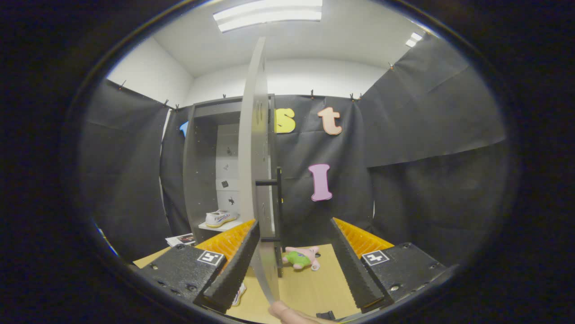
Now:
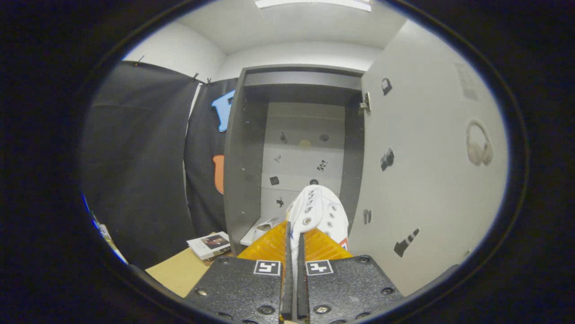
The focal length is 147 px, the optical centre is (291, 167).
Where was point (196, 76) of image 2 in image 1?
[166, 103]
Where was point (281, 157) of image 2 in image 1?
[228, 166]
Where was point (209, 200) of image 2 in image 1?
[182, 208]
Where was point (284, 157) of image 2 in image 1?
[230, 166]
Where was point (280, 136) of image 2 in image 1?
[227, 150]
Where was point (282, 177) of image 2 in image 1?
[230, 181]
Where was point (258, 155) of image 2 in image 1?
[212, 165]
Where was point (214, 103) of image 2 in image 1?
[181, 127]
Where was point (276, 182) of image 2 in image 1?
[226, 185]
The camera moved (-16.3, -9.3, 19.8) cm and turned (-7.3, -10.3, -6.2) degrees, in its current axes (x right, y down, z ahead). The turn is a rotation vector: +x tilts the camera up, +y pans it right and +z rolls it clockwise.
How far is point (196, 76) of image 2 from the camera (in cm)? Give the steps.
Match in image 1: (166, 103)
Lens distortion: too large to triangulate
Depth by eye ≈ 80.1 cm
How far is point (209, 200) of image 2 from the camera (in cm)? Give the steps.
Match in image 1: (182, 208)
Lens distortion: too large to triangulate
Depth by eye ≈ 84.9 cm
